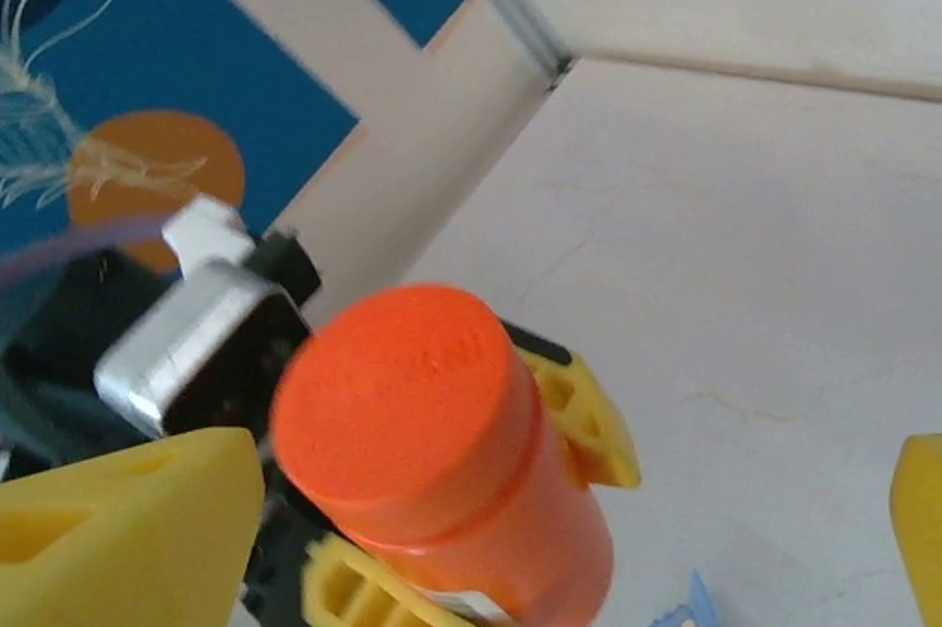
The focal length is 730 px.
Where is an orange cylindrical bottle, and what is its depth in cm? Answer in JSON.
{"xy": [412, 426], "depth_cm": 13.6}
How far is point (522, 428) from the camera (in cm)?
14.5
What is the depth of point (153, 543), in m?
0.072
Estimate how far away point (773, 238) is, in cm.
57.7
